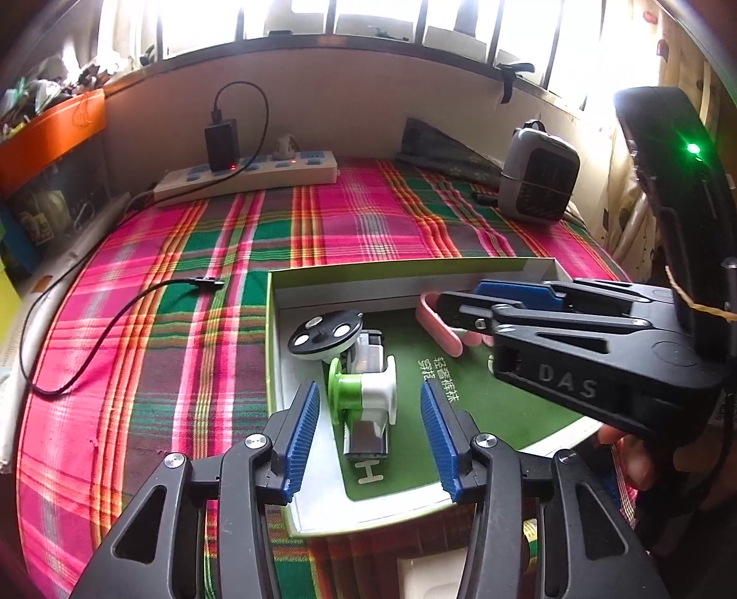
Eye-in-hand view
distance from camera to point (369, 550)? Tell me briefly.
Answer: Point (369, 550) sits about 10.1 cm away.
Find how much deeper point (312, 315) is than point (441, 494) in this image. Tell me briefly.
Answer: Roughly 6.8 cm.
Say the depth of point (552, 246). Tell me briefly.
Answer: I'd estimate 31.3 cm.
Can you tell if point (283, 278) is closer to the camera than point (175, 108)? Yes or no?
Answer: Yes.
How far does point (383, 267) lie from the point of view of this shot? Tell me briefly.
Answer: Point (383, 267) sits about 18.6 cm away.
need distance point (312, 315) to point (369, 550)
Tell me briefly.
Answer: About 14.8 cm apart.
